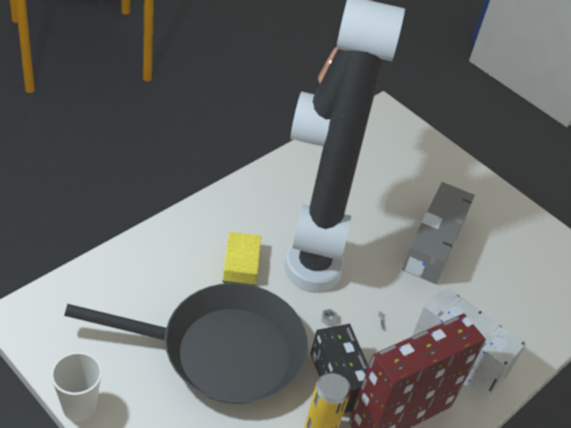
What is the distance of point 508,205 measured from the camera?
6.067ft

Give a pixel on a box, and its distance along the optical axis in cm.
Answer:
(417, 375), 130.6 cm

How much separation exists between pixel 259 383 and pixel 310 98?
0.48 m

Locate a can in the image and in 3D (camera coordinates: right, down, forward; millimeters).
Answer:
(328, 401), at (65, 280, 1323)

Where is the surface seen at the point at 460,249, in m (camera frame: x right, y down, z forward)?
(0.345, 0.069, 1.747)

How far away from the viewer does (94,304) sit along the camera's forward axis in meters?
1.55

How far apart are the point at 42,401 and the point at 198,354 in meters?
0.26

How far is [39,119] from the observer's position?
275.6cm

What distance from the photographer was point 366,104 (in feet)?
4.68

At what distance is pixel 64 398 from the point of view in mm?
1328

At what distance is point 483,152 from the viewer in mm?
2920

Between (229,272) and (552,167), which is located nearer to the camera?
(229,272)

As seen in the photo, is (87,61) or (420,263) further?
(87,61)

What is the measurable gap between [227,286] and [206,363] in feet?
0.47

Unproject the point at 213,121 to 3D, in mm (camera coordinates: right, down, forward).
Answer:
(-231, -297, 2851)

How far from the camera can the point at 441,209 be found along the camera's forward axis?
171.8 centimetres

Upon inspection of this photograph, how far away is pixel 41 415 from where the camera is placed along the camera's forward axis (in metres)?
2.08

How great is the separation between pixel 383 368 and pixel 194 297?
39.4cm

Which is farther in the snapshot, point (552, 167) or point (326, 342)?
point (552, 167)
